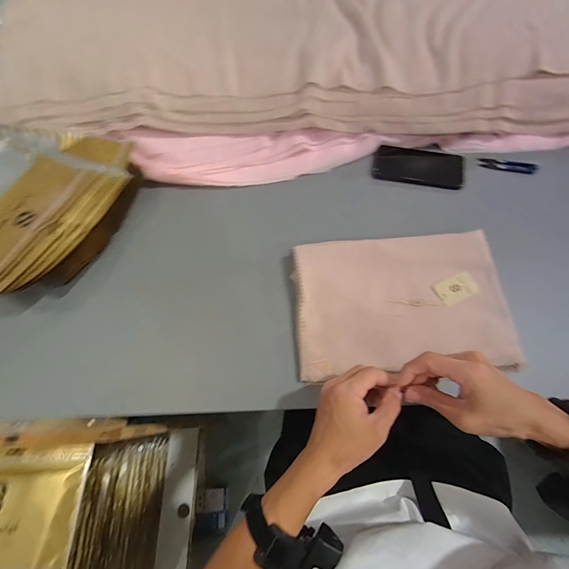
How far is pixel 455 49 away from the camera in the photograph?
21.29 inches

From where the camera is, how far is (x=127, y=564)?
21.33 inches

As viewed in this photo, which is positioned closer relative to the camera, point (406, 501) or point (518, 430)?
point (518, 430)

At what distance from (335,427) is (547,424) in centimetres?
20.6

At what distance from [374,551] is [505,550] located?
0.706 feet

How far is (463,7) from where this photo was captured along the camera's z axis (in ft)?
1.83

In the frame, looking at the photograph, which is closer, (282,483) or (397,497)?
(282,483)

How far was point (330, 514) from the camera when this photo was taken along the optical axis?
0.42 metres

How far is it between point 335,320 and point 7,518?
555 mm

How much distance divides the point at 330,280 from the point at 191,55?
1.641 ft

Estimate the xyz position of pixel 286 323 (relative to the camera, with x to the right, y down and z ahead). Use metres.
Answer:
(0.004, 0.063, 0.471)

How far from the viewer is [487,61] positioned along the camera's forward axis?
51.0cm

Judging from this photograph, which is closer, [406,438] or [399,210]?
[406,438]

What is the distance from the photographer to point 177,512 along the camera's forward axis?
2.198 feet

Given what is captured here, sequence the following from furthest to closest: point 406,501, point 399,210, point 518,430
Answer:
point 399,210
point 406,501
point 518,430

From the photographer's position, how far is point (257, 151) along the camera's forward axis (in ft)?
1.87

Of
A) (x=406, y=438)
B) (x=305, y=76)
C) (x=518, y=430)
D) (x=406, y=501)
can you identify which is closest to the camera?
(x=518, y=430)

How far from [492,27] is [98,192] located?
0.74 m

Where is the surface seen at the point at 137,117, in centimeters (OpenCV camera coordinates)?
(-26.4, -30.0, 54.8)

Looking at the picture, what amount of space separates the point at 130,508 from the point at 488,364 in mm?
666

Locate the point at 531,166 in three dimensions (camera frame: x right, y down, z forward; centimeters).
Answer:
(47.6, -22.6, 56.0)

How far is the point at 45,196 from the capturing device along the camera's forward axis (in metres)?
0.52

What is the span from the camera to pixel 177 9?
607 millimetres
